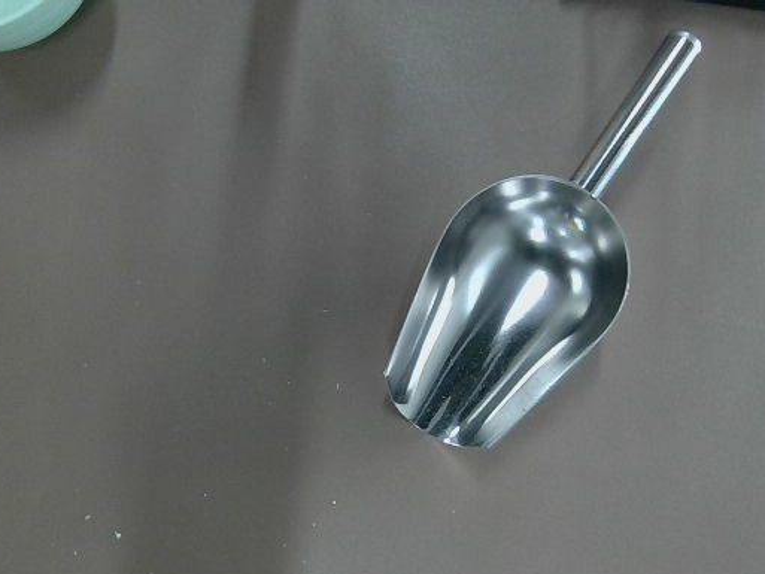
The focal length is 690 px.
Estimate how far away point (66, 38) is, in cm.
39.8
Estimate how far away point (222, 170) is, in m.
0.392
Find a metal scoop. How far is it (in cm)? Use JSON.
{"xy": [524, 287], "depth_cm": 35.2}
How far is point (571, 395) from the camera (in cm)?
38.1
